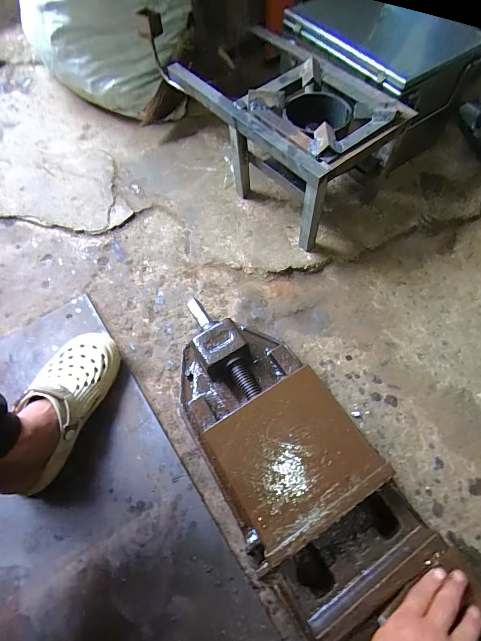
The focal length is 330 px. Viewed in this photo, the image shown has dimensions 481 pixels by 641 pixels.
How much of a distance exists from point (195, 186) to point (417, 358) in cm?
62.7

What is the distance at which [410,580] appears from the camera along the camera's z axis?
1.181 feet

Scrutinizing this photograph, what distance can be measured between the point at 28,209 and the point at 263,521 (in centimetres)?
91.4

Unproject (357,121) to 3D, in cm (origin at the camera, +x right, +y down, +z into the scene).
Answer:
(19.8, -33.6, 55.7)

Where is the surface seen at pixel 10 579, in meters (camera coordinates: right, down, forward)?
(-0.330, 0.373, 0.473)

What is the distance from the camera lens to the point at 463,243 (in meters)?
0.724

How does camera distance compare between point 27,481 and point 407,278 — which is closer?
point 27,481

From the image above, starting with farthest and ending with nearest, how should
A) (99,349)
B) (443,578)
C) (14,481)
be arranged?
1. (99,349)
2. (14,481)
3. (443,578)

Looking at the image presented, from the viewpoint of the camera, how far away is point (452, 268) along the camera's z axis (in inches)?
27.39

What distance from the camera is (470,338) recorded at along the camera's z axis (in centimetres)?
61.9

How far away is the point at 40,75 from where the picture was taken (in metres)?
1.156

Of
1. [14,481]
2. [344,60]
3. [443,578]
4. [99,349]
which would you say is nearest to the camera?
[443,578]

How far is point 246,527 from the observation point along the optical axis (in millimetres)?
463

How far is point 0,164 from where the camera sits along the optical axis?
953 mm

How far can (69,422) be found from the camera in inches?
19.61

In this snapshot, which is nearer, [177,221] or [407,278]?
[407,278]

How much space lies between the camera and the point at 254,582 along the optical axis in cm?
46.1

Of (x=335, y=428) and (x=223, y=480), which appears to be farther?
(x=223, y=480)

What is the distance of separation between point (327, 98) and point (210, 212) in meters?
0.327

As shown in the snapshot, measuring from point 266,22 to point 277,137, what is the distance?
661mm

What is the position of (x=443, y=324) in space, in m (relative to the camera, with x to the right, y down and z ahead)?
(0.390, 0.008, 0.632)

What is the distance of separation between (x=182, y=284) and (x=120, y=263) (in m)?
0.157

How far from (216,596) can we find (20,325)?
1.993 feet
